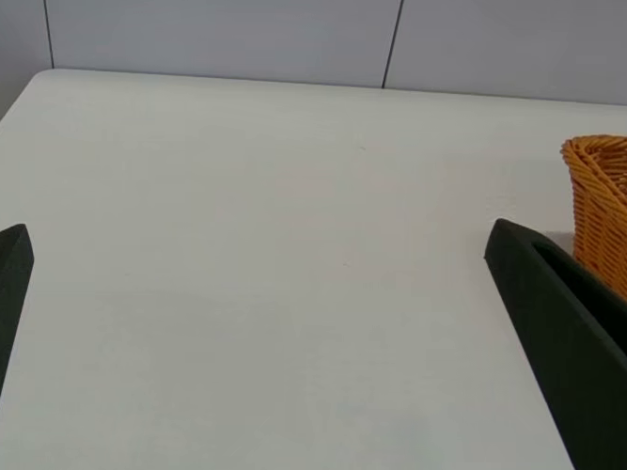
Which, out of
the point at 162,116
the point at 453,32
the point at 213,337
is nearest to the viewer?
the point at 213,337

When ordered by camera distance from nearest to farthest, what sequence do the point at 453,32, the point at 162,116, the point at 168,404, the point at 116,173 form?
the point at 168,404, the point at 116,173, the point at 162,116, the point at 453,32

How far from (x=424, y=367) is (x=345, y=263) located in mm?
102

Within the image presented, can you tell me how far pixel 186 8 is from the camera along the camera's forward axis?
0.632 meters

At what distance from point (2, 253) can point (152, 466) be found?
0.759 feet

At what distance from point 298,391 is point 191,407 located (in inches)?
2.53

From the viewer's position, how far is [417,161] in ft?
1.977

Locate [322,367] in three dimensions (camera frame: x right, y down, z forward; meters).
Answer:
(0.005, 0.081, 0.374)

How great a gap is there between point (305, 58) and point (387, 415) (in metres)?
0.450

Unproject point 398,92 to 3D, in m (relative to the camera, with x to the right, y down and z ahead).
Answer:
(0.093, -0.162, 0.723)

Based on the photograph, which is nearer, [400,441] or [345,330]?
[400,441]

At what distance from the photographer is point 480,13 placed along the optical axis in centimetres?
68.6

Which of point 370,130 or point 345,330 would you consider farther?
point 370,130

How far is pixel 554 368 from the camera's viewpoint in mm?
107

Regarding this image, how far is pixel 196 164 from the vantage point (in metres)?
0.535

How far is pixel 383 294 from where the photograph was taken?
439 millimetres

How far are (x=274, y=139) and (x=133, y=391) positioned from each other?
1.061ft

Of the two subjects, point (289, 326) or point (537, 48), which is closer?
point (289, 326)

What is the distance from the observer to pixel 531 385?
39.5cm

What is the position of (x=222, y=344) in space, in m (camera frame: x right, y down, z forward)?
(-0.058, 0.069, 0.373)

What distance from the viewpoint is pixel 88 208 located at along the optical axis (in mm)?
459

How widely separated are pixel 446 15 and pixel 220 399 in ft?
1.671

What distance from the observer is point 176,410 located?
1.078ft
